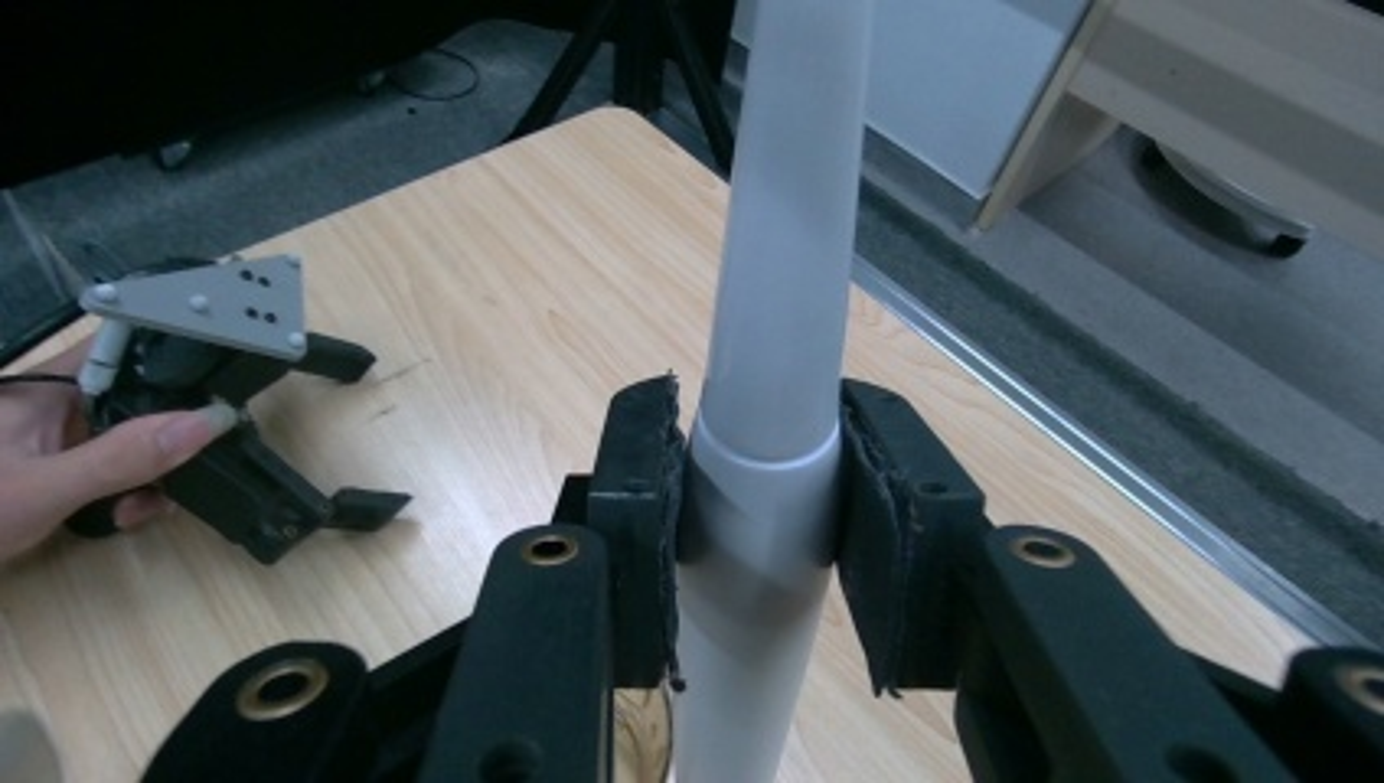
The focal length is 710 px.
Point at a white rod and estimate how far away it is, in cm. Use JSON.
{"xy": [785, 327], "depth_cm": 7.9}
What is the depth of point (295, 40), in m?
1.313
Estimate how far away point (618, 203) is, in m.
0.517
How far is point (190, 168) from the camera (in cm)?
135.6
